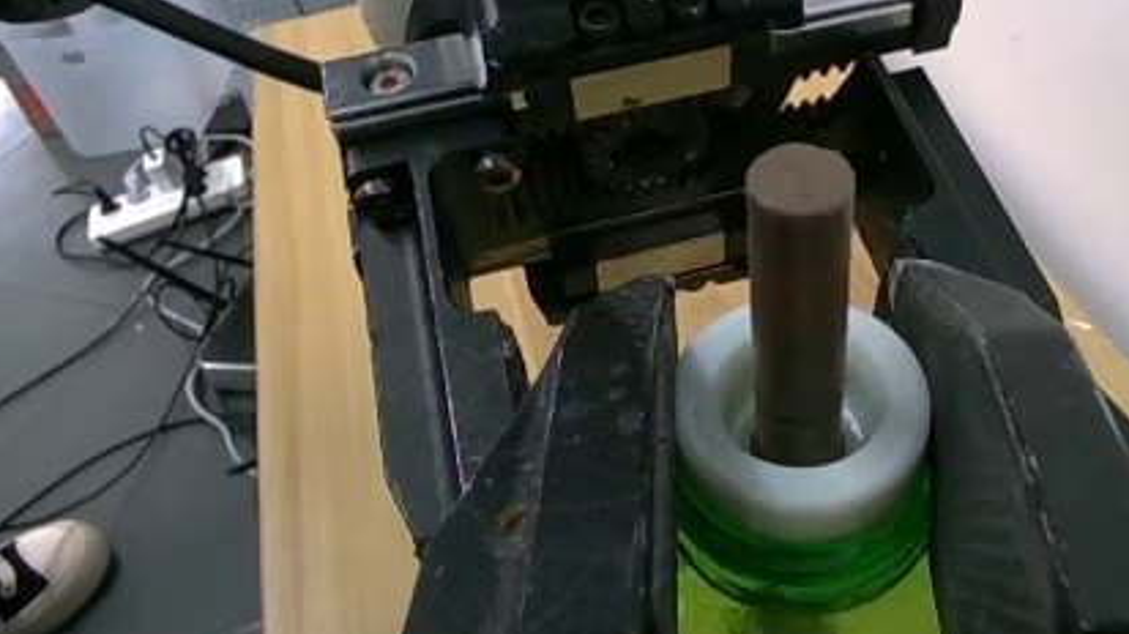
Query: Estimate the actual length of the brown wick. [inches] A rough figure will do.
Result: 1 in
Query: Please report the distance between the lens and the white collar. [inches] A rough figure will do.
Result: 3 in
Query: Along the viewing direction, how far away is the brown wick? [inches] A rough figure will do.
Result: 3 in
